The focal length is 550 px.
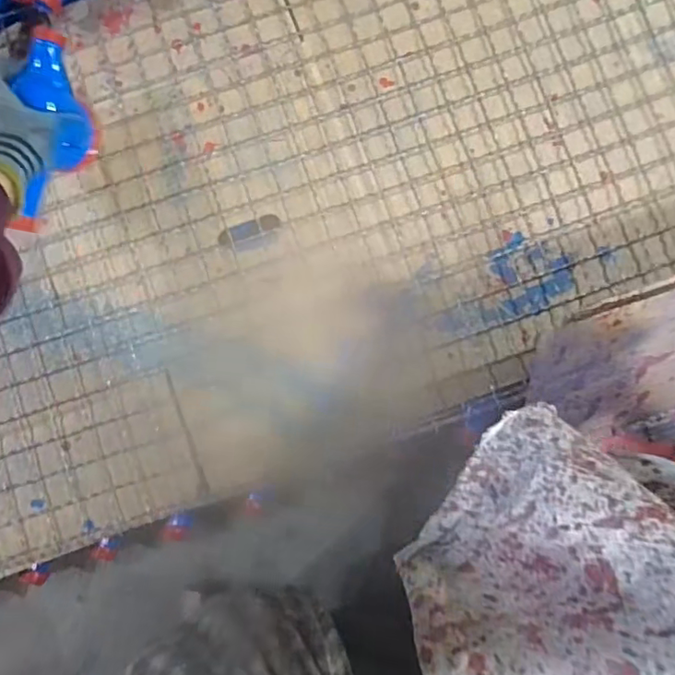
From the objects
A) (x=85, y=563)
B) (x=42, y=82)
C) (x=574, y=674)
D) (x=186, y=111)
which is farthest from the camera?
(x=85, y=563)

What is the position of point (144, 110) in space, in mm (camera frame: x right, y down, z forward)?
(-221, -261, 582)

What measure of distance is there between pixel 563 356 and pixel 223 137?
1.380 feet

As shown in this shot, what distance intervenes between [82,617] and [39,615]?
0.175 feet

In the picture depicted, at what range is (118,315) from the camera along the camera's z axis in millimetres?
591

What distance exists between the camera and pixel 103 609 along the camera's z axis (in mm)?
712

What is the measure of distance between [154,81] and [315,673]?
22.82 inches

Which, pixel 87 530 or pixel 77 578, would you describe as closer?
pixel 87 530

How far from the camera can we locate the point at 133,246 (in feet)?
1.927

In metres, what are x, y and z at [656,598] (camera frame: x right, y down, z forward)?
(0.167, 0.135, 0.325)

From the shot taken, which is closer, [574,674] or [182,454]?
[574,674]

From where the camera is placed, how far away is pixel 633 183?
62.3 cm

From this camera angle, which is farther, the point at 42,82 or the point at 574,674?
the point at 42,82

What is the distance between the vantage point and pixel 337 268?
61.7 centimetres

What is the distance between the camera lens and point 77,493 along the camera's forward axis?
1.952 feet

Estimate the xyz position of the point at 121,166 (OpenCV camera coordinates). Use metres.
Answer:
(-0.245, -0.194, 0.579)

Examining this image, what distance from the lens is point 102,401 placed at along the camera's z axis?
0.596 metres

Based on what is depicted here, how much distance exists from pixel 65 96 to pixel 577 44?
557 millimetres

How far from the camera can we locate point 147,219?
0.587 meters

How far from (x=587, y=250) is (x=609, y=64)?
21.4 centimetres

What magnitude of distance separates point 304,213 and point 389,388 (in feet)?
0.712

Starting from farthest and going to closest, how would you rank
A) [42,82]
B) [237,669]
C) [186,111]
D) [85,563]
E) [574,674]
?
[85,563] > [186,111] > [42,82] > [237,669] > [574,674]

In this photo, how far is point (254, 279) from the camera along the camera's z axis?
0.609 meters
